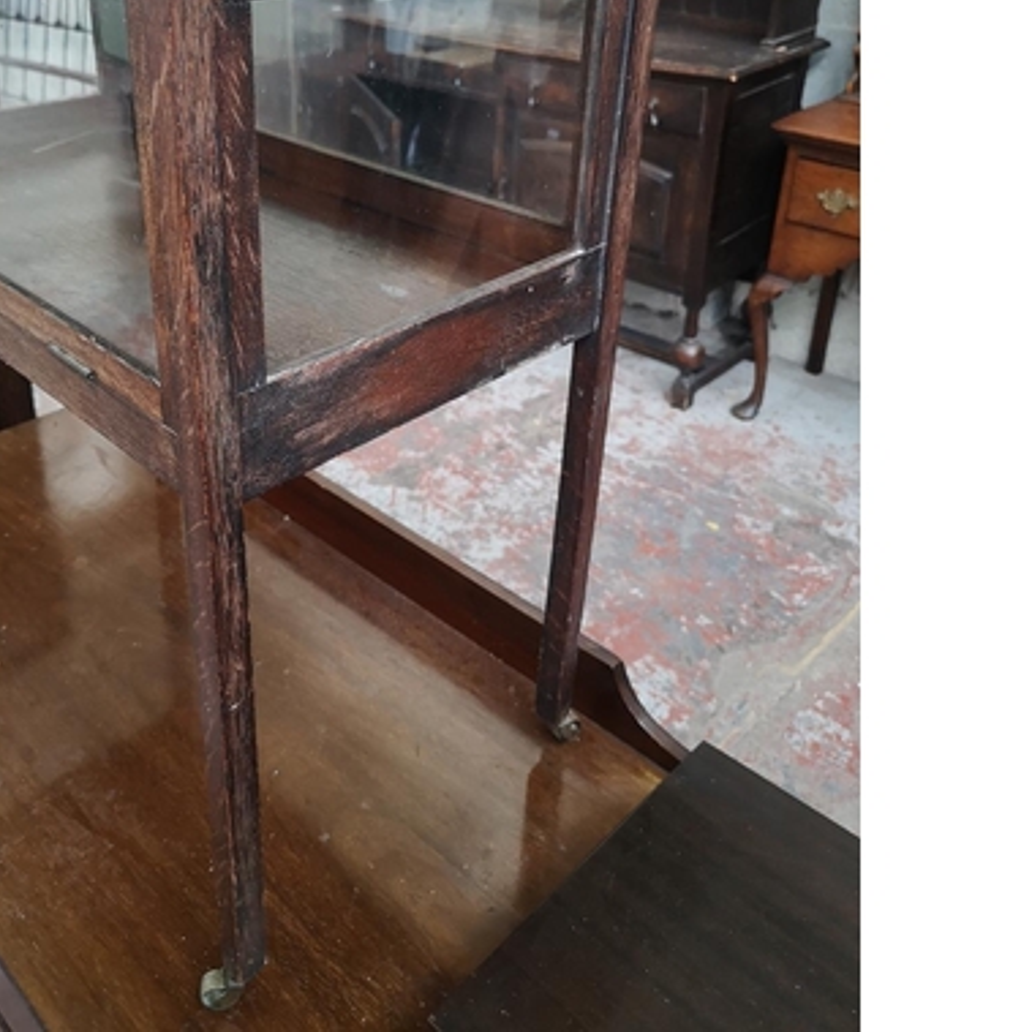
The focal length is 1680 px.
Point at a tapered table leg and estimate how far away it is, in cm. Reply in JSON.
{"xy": [227, 742], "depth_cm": 103.5}
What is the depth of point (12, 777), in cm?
131.1
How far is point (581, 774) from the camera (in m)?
1.313
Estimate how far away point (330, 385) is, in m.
1.003
